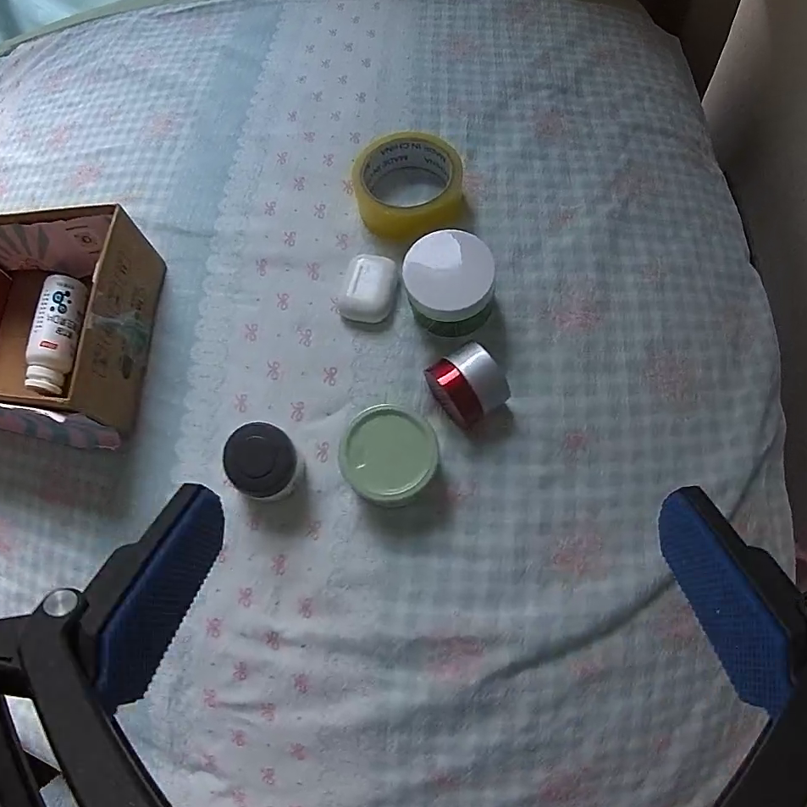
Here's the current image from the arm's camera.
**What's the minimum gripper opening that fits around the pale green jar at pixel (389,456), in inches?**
About 2.6 inches

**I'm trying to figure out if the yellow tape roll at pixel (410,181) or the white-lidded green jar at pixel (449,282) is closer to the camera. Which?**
The white-lidded green jar

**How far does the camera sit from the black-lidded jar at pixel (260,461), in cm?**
About 34.0 centimetres

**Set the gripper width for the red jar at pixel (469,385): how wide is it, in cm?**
About 4.9 centimetres

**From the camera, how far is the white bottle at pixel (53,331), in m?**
About 0.371 metres

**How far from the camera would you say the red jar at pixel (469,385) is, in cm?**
About 35.7 centimetres

